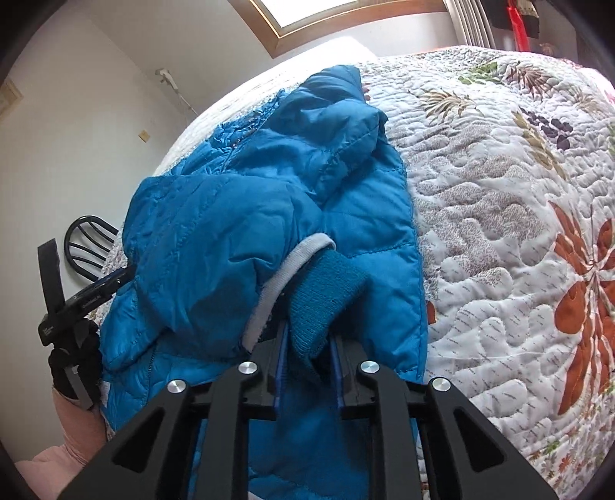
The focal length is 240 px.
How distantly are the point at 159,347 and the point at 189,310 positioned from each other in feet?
0.270

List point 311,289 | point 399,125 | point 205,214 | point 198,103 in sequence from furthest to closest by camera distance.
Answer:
point 198,103 > point 399,125 > point 205,214 > point 311,289

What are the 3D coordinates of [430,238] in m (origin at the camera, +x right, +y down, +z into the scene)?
(0.076, -0.015, 0.131)

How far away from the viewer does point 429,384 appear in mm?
64

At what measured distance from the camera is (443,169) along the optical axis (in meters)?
0.146

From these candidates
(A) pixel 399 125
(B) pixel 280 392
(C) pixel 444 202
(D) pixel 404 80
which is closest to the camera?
(B) pixel 280 392

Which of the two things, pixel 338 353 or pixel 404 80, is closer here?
pixel 338 353

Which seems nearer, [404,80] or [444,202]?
[444,202]

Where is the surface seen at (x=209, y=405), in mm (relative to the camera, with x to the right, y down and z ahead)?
(-32, 47, 62)

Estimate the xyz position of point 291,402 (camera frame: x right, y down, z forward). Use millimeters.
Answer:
(-8, 70, 103)

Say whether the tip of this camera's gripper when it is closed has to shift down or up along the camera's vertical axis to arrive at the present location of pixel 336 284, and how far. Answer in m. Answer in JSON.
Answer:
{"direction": "up", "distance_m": 0.026}

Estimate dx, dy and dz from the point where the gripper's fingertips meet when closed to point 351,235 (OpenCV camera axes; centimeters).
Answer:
(2.5, -5.2, 0.7)

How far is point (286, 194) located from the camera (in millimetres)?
146

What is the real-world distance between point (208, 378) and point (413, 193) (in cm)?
18.8

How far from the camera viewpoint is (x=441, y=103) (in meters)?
0.175

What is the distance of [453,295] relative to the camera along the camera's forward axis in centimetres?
11.0

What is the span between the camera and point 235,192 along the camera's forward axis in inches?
6.38

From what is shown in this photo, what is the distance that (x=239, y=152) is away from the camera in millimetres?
240

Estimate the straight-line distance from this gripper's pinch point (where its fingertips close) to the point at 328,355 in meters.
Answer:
0.027

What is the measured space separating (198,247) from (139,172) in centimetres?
169.5

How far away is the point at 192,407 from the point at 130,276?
265 mm

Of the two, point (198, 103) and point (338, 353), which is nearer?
point (338, 353)

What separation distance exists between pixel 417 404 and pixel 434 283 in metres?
0.075

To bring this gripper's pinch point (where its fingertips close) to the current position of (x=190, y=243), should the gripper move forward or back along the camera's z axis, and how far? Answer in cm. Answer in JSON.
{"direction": "forward", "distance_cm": 2.9}

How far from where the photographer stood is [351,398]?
6.5cm

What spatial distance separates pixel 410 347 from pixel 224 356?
10.7 cm

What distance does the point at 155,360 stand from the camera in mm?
169
